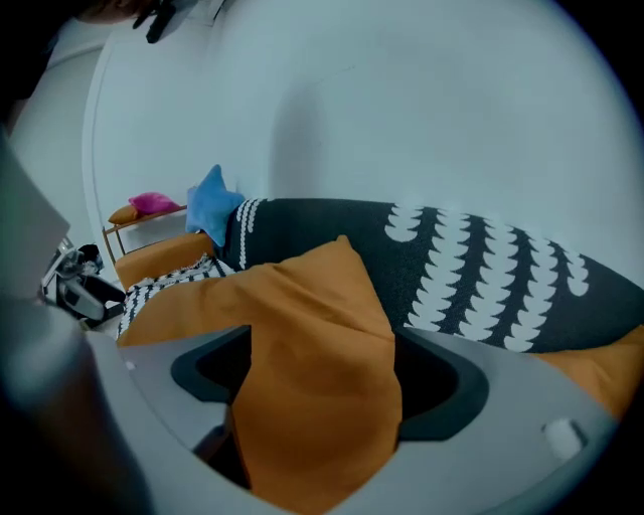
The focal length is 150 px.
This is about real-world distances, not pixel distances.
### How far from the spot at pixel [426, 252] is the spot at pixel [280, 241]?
~314 millimetres.

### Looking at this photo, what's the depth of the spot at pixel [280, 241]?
~374 millimetres.

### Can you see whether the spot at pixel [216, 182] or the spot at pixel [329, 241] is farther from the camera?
The spot at pixel [216, 182].

